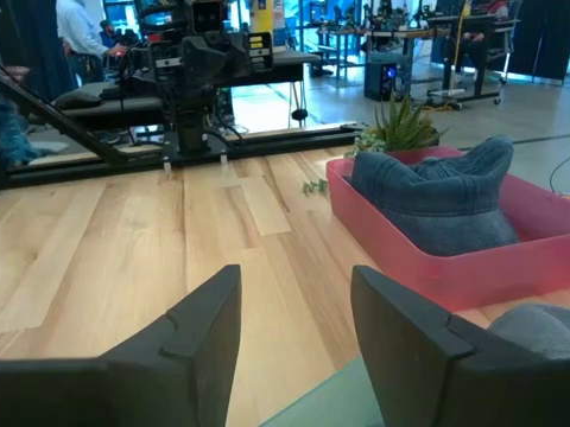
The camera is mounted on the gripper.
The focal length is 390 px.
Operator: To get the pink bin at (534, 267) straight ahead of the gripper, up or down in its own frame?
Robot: down
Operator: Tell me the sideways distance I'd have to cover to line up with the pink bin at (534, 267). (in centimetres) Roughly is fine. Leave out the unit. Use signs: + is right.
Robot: 22
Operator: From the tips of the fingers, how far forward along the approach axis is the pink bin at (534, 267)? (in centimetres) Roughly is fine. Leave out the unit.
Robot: 20
